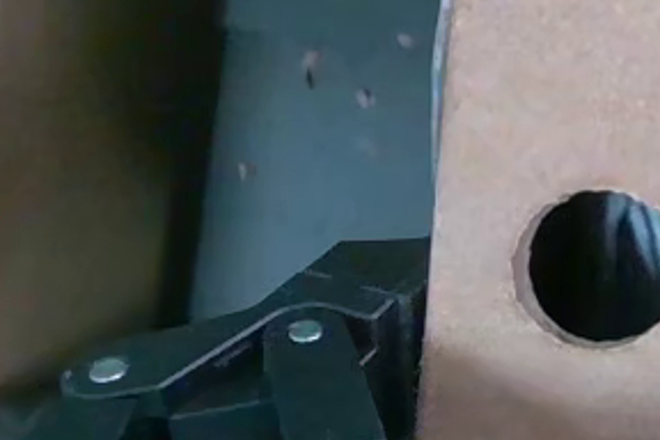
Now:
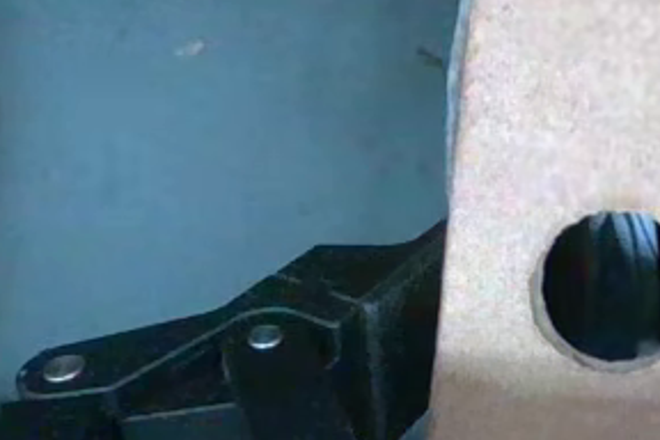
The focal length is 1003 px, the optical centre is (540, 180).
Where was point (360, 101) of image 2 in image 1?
hidden
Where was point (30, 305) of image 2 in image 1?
[263, 290]
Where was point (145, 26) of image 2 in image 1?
[341, 129]
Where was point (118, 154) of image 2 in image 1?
[320, 202]
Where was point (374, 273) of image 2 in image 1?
on the gripper
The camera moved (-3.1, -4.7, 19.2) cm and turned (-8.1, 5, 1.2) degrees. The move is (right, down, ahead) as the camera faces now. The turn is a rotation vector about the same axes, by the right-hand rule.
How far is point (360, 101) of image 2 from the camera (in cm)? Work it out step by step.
Match in image 1: hidden, so can't triangulate
Estimated depth ≈ 27.8 cm
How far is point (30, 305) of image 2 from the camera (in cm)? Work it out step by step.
Match in image 1: (263, 290)
Lens distortion: small
Corrected for the turn = (263, 290) rotated by (8.1, -5, -1.2) degrees = (169, 156)
Disparity in y = 156 - 305 = -149 px
Pixels from centre = 156 - 180 = -24 px
Depth = (focal length · move down - pixels from centre · move ahead) / disparity = (1003 · (-4.7) - (-24) · 19.2) / (-149) = (-4714.1 - (-460.8)) / (-149) = -4253.3 / (-149) = 28.5 cm
